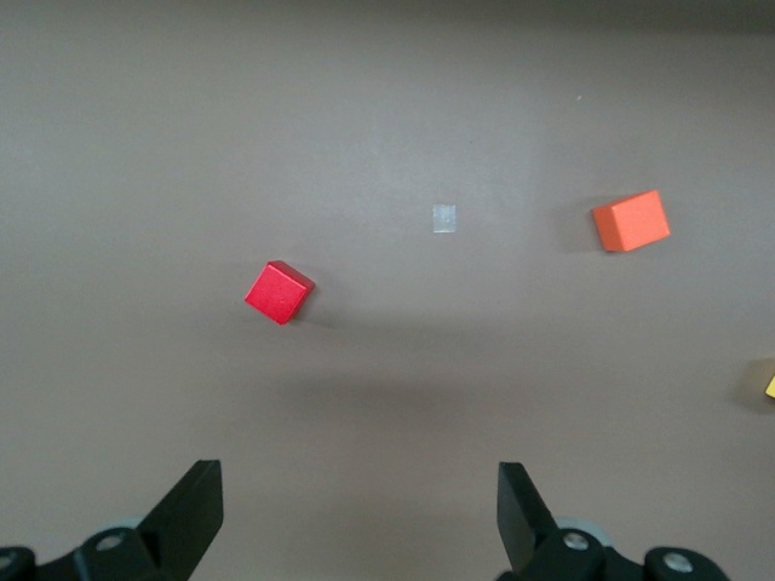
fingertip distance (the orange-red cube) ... 42 centimetres
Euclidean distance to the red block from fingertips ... 34 centimetres
